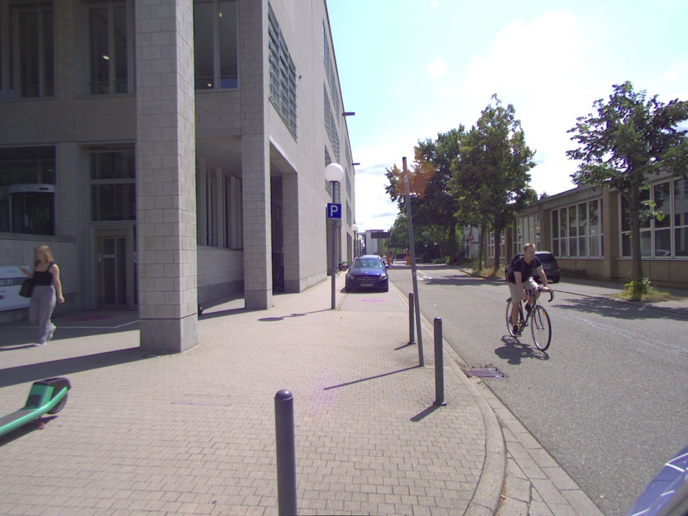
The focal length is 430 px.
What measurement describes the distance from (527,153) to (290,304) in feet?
67.0

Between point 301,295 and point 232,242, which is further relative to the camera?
point 232,242

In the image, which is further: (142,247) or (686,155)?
(686,155)

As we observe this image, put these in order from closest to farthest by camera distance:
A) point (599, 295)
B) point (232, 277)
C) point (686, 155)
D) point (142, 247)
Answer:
point (142, 247)
point (686, 155)
point (599, 295)
point (232, 277)

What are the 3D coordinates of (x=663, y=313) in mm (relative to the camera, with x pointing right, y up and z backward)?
(7700, -1276, -10468)

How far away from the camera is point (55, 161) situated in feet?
39.6

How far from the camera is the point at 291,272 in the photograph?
1735 centimetres

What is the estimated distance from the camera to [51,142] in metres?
12.1

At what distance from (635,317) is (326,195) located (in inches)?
847

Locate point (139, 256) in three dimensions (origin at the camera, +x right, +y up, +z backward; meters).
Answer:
(-3.09, 0.03, -6.39)

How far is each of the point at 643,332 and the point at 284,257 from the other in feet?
40.6

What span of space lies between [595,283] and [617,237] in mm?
3047

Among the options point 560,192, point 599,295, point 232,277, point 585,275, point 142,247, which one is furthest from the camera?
point 560,192

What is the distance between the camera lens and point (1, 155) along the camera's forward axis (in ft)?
42.5

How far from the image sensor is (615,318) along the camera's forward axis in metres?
9.38

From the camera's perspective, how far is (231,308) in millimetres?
11724

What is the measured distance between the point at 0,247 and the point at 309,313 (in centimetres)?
724

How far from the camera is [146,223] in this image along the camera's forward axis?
21.0 ft

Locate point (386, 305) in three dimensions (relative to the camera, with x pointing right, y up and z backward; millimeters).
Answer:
(1232, -1348, -12576)

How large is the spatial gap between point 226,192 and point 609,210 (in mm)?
18115

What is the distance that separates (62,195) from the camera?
12.1 metres

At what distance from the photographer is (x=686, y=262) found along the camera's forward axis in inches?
651
